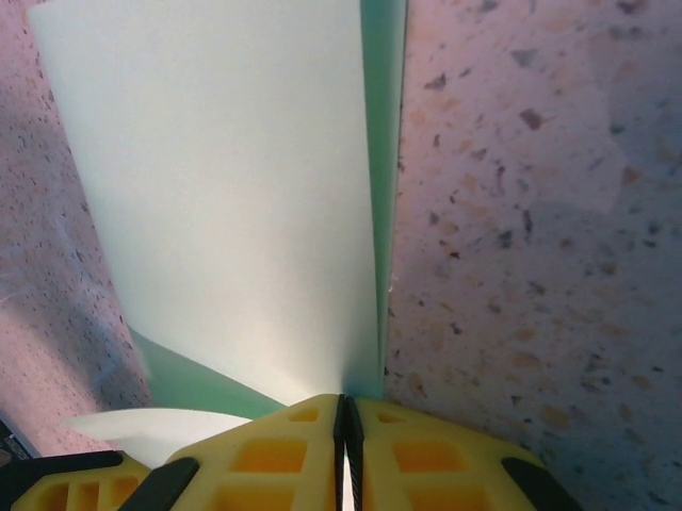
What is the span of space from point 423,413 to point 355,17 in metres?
0.070

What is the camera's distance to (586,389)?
0.060 metres

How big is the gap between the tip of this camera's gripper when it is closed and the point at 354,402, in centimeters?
1.1

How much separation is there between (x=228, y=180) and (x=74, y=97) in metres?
0.066

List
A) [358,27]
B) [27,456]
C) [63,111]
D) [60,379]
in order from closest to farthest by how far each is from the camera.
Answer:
[358,27], [63,111], [60,379], [27,456]

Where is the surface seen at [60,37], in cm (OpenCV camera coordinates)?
(-7.6, -6.0, 11.1)

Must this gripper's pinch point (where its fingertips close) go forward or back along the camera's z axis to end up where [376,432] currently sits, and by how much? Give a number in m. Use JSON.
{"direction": "back", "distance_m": 0.023}

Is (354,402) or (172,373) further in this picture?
(172,373)

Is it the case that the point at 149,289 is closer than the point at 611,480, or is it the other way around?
the point at 611,480

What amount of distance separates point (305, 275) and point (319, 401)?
26 millimetres

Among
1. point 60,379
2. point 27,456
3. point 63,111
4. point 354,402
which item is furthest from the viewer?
point 27,456

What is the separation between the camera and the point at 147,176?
0.357ft

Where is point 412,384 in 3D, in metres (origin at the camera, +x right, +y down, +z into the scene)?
(0.014, 0.024, 0.080)

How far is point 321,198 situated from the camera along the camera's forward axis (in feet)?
0.250

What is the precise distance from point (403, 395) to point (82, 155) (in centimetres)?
11.8

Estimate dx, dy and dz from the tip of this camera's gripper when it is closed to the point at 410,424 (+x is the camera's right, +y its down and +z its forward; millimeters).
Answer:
(11, -5, -19)

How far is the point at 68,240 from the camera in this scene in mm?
158

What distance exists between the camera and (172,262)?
117 millimetres

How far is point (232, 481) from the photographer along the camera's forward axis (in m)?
0.057

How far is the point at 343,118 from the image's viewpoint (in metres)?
0.068

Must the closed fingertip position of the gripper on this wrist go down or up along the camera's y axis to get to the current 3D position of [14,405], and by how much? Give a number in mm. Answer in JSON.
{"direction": "down", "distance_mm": 93}

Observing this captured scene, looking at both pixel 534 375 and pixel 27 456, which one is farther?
pixel 27 456

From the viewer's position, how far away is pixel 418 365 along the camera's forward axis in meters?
0.078

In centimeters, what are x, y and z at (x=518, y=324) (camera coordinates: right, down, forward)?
(2.7, 1.0, 6.3)

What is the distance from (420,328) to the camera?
7.4cm

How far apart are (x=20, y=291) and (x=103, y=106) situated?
0.169 meters

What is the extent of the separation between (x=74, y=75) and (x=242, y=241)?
7.2 cm
